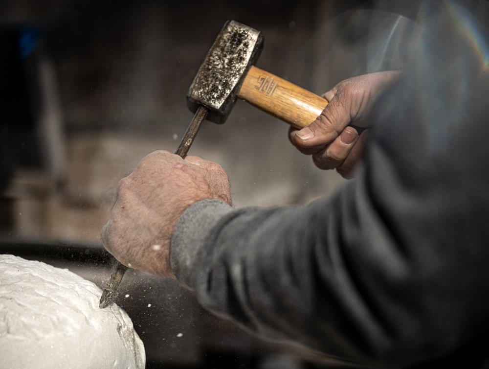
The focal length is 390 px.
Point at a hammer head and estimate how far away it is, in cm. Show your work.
Pixel: (225, 70)
Edge pixels: (207, 118), (247, 26)
Size in pixels = √((247 - 207)² + (118 - 26)²) = 100 px
Actual size ≈ 12.4 cm
Depth = focal length × actual size / size in pixels = 390 × 12.4 / 100 = 48.4 cm
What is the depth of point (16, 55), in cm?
67.2
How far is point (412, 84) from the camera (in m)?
0.280
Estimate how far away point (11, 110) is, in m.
0.675
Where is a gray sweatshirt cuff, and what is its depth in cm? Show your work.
Pixel: (193, 236)
Edge pixels: (175, 275), (212, 198)
Size in pixels = √((212 - 175)² + (275 - 198)²) = 85 px
Actual size ≈ 7.6 cm
Depth = focal length × actual size / size in pixels = 390 × 7.6 / 85 = 34.9 cm
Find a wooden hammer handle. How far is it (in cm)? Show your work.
Pixel: (280, 98)
Edge pixels: (243, 81), (319, 114)
Size in pixels = √((319 - 243)² + (114 - 81)²) = 83 px
Actual size ≈ 9.9 cm
Depth = focal length × actual size / size in pixels = 390 × 9.9 / 83 = 46.5 cm
